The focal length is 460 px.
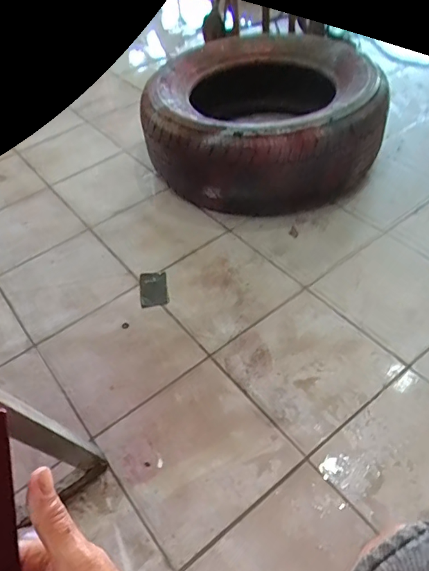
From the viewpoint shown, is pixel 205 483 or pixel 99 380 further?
pixel 99 380

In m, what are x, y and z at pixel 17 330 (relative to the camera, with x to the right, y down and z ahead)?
(-0.474, 0.109, 1.107)

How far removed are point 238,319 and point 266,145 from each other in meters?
0.440

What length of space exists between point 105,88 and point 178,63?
89.7 centimetres

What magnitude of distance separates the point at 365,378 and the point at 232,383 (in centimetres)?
27.2

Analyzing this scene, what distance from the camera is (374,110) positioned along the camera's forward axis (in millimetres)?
1156

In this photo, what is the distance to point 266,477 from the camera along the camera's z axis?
82.8 centimetres

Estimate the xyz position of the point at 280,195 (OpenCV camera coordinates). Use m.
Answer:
(0.176, -0.241, 1.226)

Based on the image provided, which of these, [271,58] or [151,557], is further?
[271,58]

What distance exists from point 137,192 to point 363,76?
2.426 ft

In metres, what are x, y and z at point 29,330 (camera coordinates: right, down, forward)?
(-0.445, 0.108, 1.106)

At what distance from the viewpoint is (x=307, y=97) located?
1377 mm

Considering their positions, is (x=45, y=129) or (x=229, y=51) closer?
(x=229, y=51)

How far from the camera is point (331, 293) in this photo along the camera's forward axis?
1.090 meters

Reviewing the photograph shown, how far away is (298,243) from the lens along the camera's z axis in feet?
4.018

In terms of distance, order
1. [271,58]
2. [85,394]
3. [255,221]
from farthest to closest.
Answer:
[271,58]
[255,221]
[85,394]

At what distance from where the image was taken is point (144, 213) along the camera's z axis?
137.8cm

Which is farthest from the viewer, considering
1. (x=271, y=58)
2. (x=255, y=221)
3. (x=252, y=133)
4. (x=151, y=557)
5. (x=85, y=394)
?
(x=271, y=58)

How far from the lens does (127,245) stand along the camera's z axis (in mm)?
1287

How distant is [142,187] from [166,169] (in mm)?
162

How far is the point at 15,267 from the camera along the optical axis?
1.263m

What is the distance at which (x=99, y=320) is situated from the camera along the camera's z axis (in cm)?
111.6

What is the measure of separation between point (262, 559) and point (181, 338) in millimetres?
471
